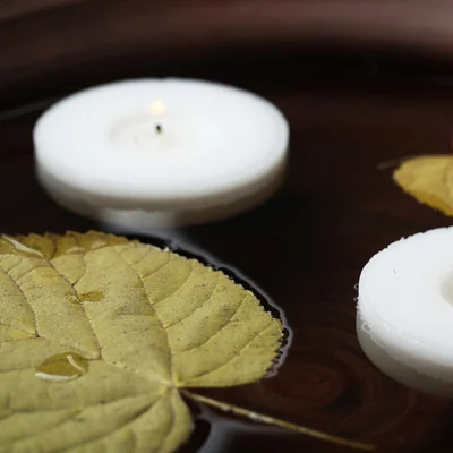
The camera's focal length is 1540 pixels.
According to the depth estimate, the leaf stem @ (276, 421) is 24.9 cm from the camera.
